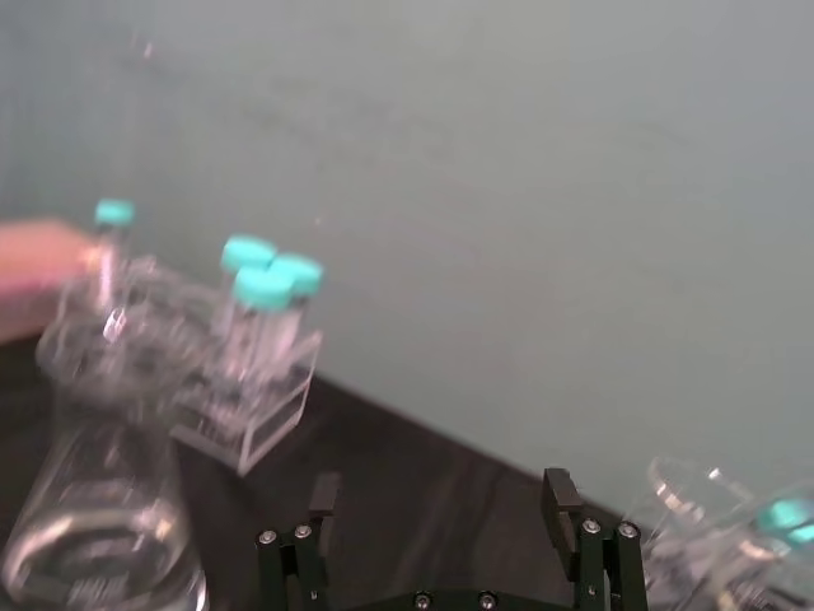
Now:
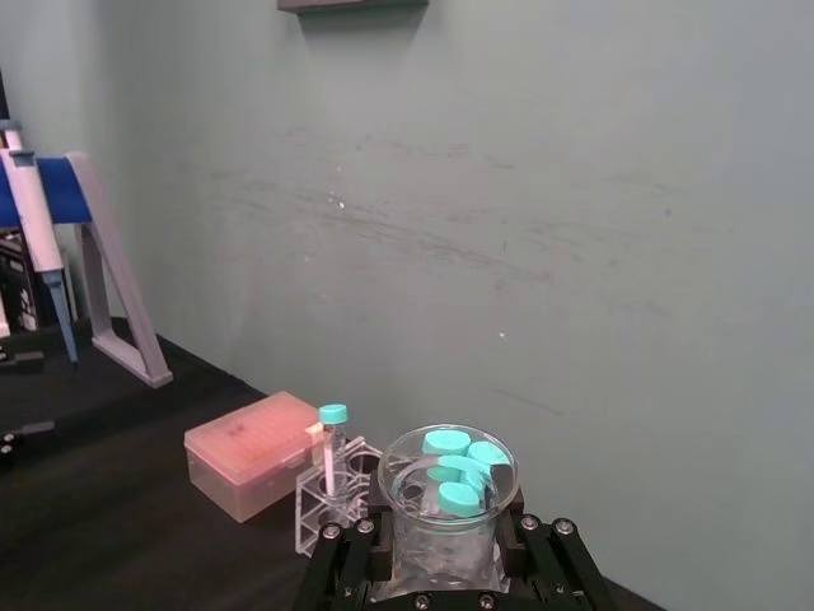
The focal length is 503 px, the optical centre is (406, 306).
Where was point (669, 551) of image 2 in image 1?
[462, 396]
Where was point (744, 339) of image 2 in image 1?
[556, 203]
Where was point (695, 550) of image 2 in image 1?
[483, 394]
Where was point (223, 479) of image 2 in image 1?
out of view
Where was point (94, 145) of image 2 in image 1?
out of view
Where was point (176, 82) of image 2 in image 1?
out of view
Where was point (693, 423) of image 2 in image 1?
[502, 279]
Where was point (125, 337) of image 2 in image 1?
out of view
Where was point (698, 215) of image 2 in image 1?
[541, 77]
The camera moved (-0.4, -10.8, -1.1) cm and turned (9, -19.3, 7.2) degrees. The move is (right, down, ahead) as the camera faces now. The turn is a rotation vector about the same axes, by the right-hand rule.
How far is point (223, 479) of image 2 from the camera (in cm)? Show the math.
Match in image 1: out of view, so can't triangulate
Depth by eye ~ 43.3 cm
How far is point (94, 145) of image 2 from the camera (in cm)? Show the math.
Match in image 1: out of view, so can't triangulate
Depth by eye ~ 132.2 cm
